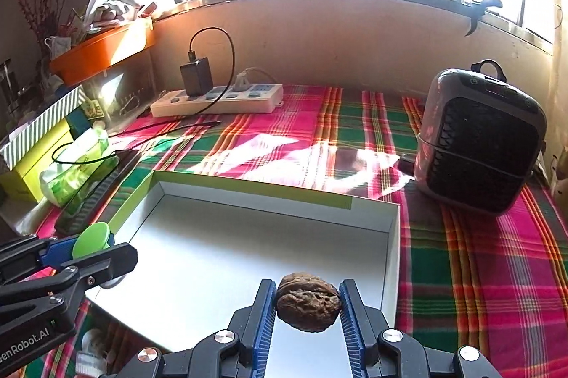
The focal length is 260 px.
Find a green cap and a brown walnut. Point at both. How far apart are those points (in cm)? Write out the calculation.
Green cap: pixel (91, 240), depth: about 11.9 cm
Brown walnut: pixel (308, 307), depth: about 10.2 cm
Offset in the image plane: about 13.5 cm
Depth offset = 11.9 - 10.2 = 1.7 cm
Straight-line distance = sqrt(offset in the image plane^2 + depth offset^2) = sqrt(13.5^2 + 1.7^2) = 13.6 cm
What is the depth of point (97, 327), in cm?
15.7
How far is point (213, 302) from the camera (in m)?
0.178
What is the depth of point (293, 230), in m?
0.218
